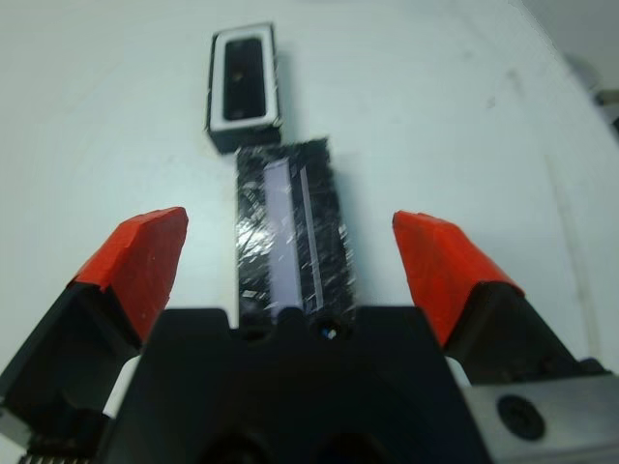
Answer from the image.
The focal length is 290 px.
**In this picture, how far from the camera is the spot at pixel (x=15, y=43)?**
Its depth is about 0.297 m.

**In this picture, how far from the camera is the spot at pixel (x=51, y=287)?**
Its depth is about 0.179 m.

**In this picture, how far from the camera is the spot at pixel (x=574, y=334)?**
Its depth is about 0.131 m.

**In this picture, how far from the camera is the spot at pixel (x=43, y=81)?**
Its depth is about 0.261 m.

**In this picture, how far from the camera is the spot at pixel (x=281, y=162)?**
Its depth is about 0.151 m.

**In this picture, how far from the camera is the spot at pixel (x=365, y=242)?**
Its depth is about 0.162 m.

